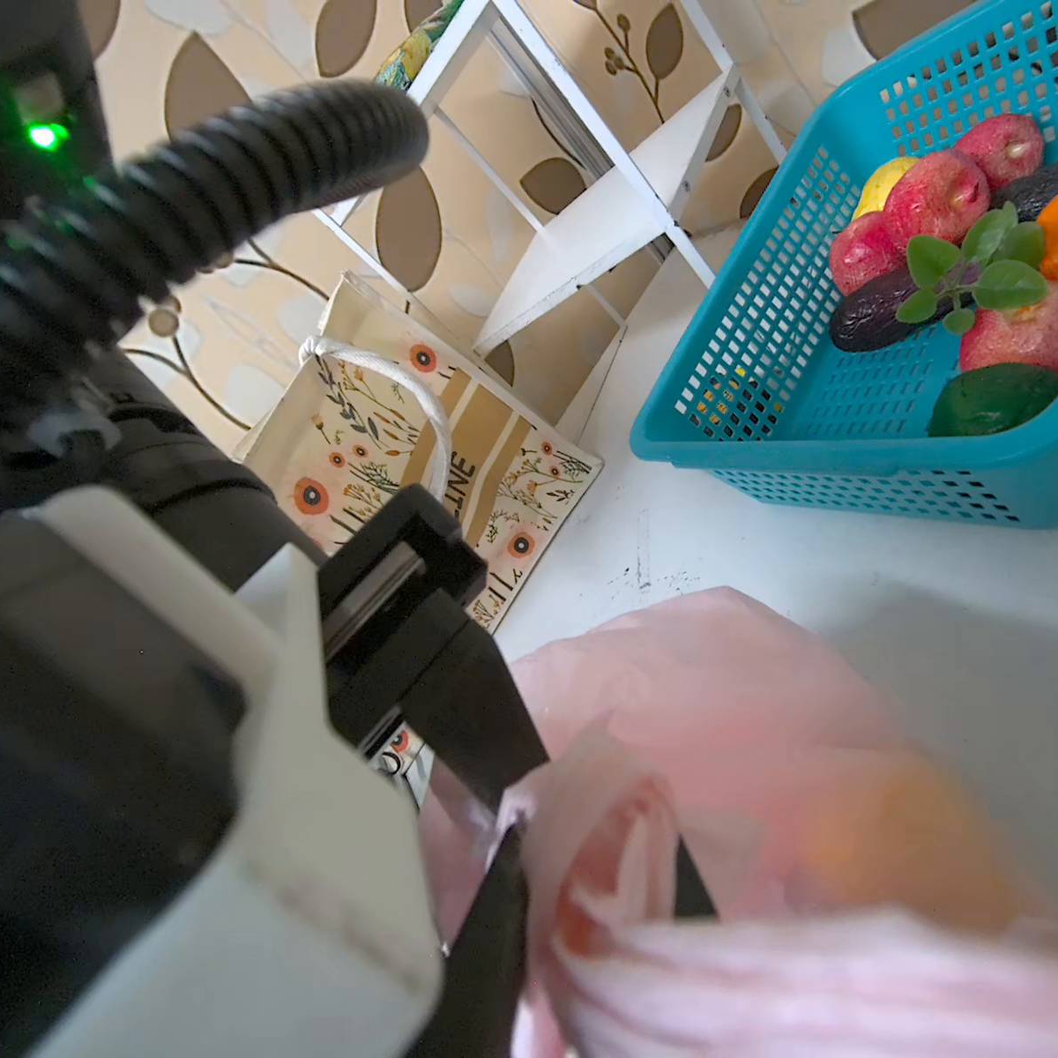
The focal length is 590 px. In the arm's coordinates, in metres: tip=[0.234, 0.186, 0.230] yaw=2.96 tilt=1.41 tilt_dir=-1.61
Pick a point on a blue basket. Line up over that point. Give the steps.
Blue basket: at (799, 420)
Going straight down, the gripper lands: below the image
Offset right in the image ~ 0.038 m
Offset up in the image ~ 0.349 m
Image right, in the arm's axes = (cos(yaw), sin(yaw)) = (cos(2.96), sin(2.96)) = (-0.984, 0.181)
Image up, in the arm's axes = (-sin(yaw), cos(yaw)) = (-0.181, -0.984)
Move = offset right * image right + offset up * image up = 0.038 * (-0.984, 0.181) + 0.349 * (-0.181, -0.984) = (-0.101, -0.337) m
Target = tip + move = (0.234, 0.186) + (-0.101, -0.337) = (0.133, -0.151) m
Length of the move = sqrt((-0.101)**2 + (-0.337)**2) = 0.352 m
Lined up already (within 0.02 m)? 0.352 >= 0.02, so no
